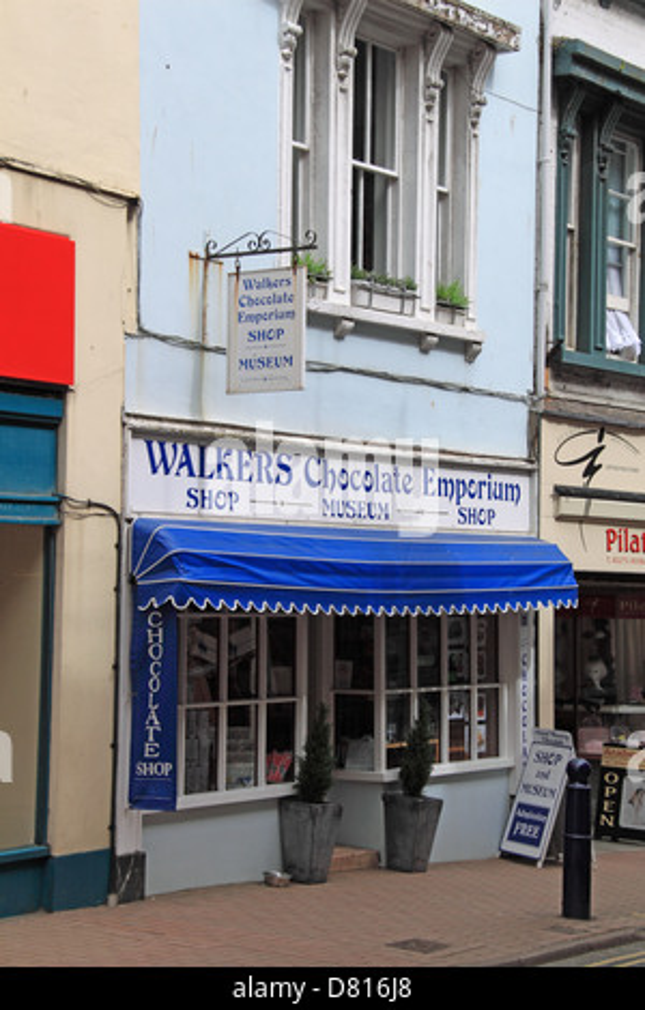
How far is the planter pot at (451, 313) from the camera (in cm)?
1479.7
